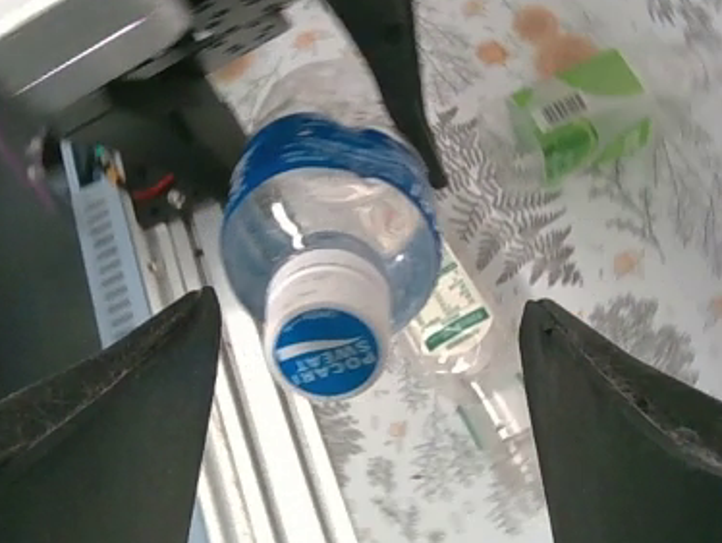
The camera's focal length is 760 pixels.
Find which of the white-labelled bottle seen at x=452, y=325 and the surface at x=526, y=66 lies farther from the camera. surface at x=526, y=66
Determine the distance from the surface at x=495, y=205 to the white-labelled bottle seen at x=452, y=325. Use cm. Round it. 12
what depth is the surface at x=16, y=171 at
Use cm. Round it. 62
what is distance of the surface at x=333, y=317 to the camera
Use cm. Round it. 17
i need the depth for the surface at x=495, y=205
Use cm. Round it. 51
